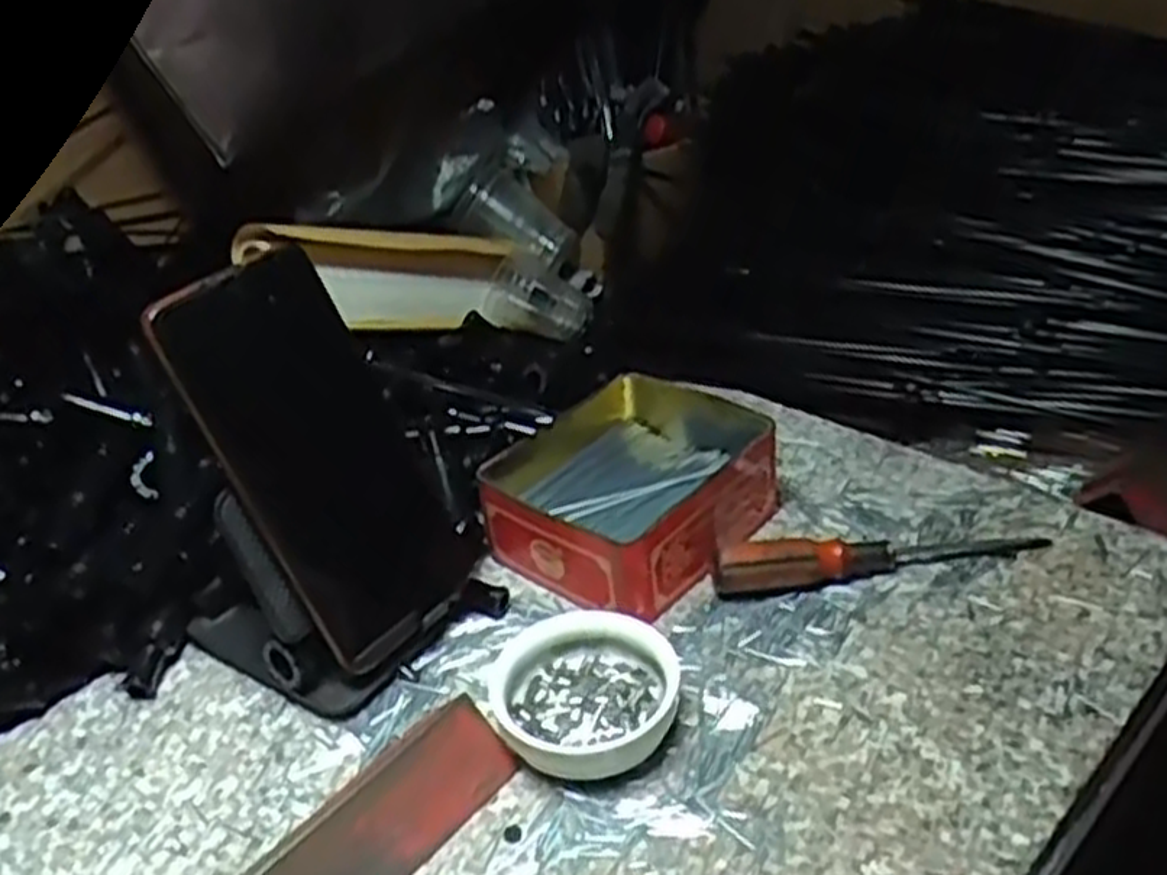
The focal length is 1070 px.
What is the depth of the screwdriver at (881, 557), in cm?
47.4
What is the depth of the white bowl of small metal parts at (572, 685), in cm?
41.3
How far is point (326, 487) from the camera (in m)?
0.426
